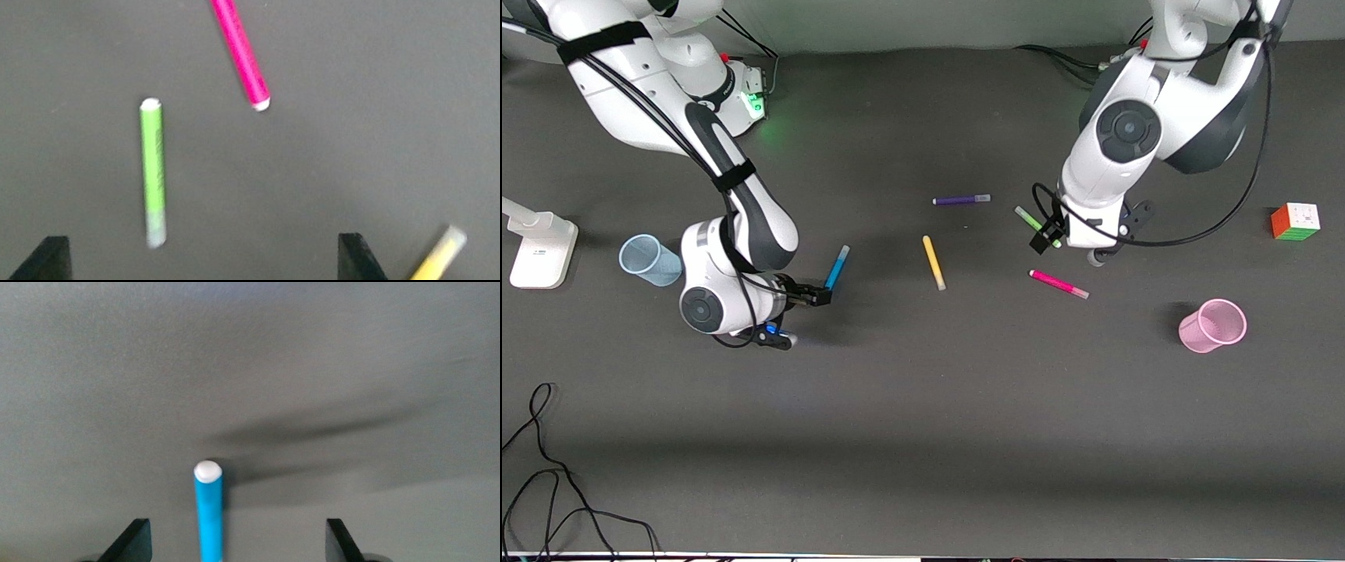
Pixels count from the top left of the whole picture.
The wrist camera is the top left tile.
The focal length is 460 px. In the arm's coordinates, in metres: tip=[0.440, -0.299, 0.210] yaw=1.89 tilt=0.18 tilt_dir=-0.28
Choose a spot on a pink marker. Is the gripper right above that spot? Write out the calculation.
Pink marker: at (238, 44)
Going straight down, the gripper lands at: (248, 108)
Offset right in the picture ≈ -0.005 m
Offset up in the picture ≈ 0.052 m
Picture right, in the arm's axes = (cos(yaw), sin(yaw)) = (cos(1.89), sin(1.89)) = (-0.314, 0.949)
Picture up, in the arm's axes = (-sin(yaw), cos(yaw)) = (-0.949, -0.314)
Move = offset right × picture right + offset up × picture up = -0.005 × (-0.314, 0.949) + 0.052 × (-0.949, -0.314) = (-0.048, -0.021) m
Goal = tip + move = (0.440, -0.299) + (-0.048, -0.021) = (0.392, -0.320) m
Length of the move = √((-0.048)² + (-0.021)²) = 0.052 m
Lined up (within 0.02 m)? 0.052 ≥ 0.02, so no
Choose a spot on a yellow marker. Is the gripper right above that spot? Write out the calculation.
Yellow marker: at (438, 257)
Going straight down, the gripper lands at: (248, 108)
Offset right in the picture ≈ 0.157 m
Offset up in the picture ≈ -0.128 m
Picture right, in the arm's axes = (cos(yaw), sin(yaw)) = (cos(1.89), sin(1.89)) = (-0.314, 0.949)
Picture up, in the arm's axes = (-sin(yaw), cos(yaw)) = (-0.949, -0.314)
Move = offset right × picture right + offset up × picture up = 0.157 × (-0.314, 0.949) + (-0.128) × (-0.949, -0.314) = (0.072, 0.189) m
Goal = tip + move = (0.440, -0.299) + (0.072, 0.189) = (0.512, -0.110) m
Length of the move = √(0.072² + 0.189²) = 0.202 m
Lined up (within 0.02 m)? 0.202 ≥ 0.02, so no
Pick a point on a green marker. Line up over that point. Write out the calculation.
Green marker: at (155, 173)
Going straight down, the gripper lands at: (248, 108)
Offset right in the picture ≈ -0.076 m
Offset up in the picture ≈ -0.053 m
Picture right, in the arm's axes = (cos(yaw), sin(yaw)) = (cos(1.89), sin(1.89)) = (-0.314, 0.949)
Picture up, in the arm's axes = (-sin(yaw), cos(yaw)) = (-0.949, -0.314)
Move = offset right × picture right + offset up × picture up = -0.076 × (-0.314, 0.949) + (-0.053) × (-0.949, -0.314) = (0.074, -0.055) m
Goal = tip + move = (0.440, -0.299) + (0.074, -0.055) = (0.514, -0.354) m
Length of the move = √(0.074² + (-0.055)²) = 0.092 m
Already lined up (within 0.02 m)? 0.092 ≥ 0.02, so no
